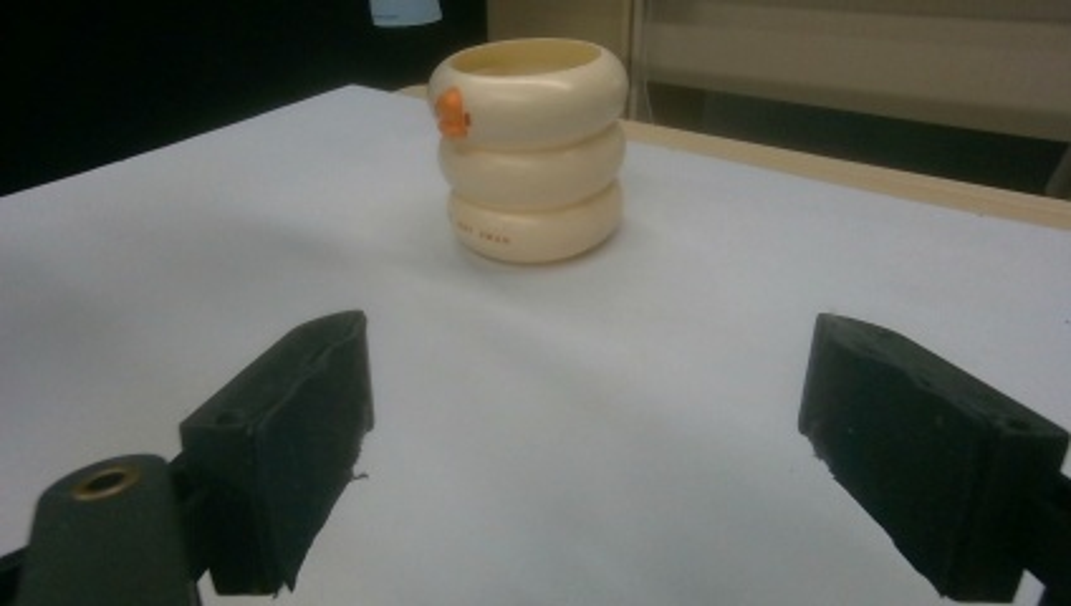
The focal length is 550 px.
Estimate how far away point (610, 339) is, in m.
0.254
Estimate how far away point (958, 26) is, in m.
1.226
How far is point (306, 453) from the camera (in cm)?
7.2
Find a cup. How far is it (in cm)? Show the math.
Pixel: (531, 152)
Opposite edges: (440, 151), (622, 151)
Size in pixels = 622 - 440 = 182 px
Physical size ≈ 9.4 cm
Distance from the camera = focal length · physical size / size in pixels = 550 · 9.4 / 182 = 28.4 cm
